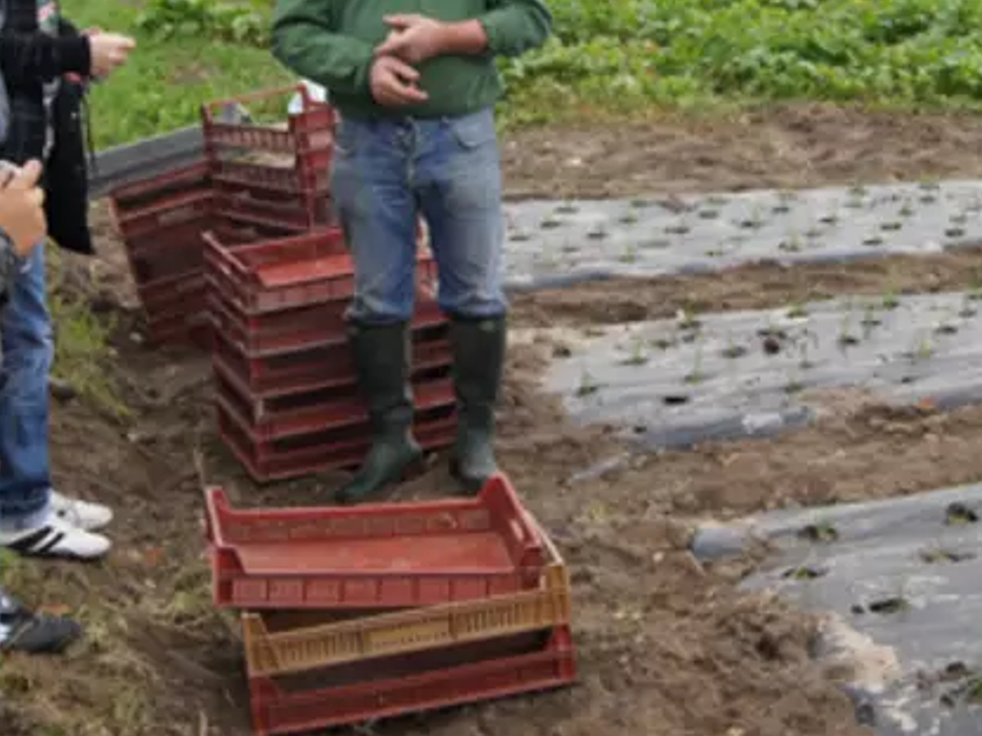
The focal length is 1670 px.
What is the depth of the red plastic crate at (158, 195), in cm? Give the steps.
Edge pixels: (109, 196), (208, 185)
True span ≈ 36.2 cm
Apparent span = √((208 − 109)² + (196 − 185)²) = 100 px
Distance = focal length × true span ÷ apparent span = 1670 × 36.2 ÷ 100 = 604.5 cm
